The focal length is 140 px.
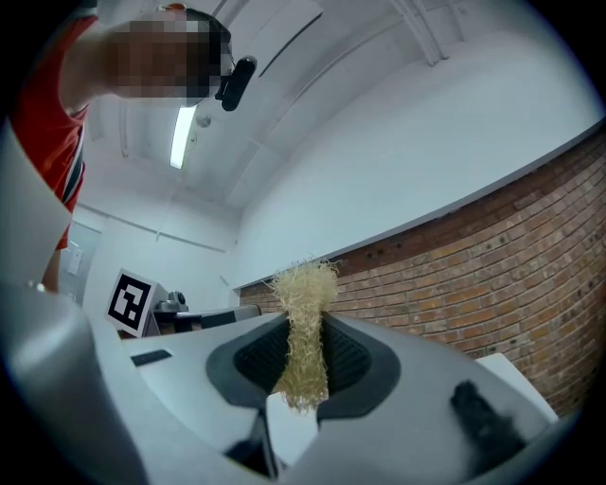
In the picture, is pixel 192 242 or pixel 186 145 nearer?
pixel 186 145

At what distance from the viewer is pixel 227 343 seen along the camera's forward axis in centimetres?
5.6

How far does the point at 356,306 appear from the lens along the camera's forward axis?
847 millimetres

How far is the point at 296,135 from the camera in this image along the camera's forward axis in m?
1.75

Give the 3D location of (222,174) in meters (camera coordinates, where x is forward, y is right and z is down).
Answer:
(2.276, -1.506, -1.251)

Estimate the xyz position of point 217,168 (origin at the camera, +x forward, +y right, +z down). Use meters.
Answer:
(2.140, -1.555, -1.326)

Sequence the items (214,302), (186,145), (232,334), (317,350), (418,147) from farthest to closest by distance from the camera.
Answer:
1. (214,302)
2. (186,145)
3. (418,147)
4. (317,350)
5. (232,334)

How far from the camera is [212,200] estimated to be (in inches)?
104.71

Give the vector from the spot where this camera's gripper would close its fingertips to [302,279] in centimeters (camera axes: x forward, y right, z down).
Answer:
(0.3, 0.5, -2.4)

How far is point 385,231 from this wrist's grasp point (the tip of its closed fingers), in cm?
76.6

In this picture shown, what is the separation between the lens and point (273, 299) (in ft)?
5.10

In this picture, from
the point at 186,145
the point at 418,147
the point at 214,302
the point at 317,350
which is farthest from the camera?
the point at 214,302

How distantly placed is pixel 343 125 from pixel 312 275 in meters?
1.77

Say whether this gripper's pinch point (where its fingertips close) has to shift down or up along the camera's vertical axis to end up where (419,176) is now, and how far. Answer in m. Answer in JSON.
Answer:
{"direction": "up", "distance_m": 0.415}

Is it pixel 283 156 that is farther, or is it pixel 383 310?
pixel 283 156

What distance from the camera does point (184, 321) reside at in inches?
4.67

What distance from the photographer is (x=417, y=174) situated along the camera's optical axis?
0.63m

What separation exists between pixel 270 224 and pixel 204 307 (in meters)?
1.81

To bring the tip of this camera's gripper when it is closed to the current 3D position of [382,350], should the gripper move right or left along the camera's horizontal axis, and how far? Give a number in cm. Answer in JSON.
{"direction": "right", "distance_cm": 4.3}

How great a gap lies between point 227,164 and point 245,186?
0.52 metres

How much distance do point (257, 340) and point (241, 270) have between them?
2306 millimetres

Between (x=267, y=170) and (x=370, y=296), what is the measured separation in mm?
2371

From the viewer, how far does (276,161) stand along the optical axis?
2104 millimetres

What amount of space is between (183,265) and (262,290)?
1.52 m

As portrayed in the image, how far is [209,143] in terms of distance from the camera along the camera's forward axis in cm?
172.5

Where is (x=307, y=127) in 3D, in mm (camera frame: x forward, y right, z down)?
(1640, 33, -1573)

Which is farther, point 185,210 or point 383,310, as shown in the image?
point 185,210
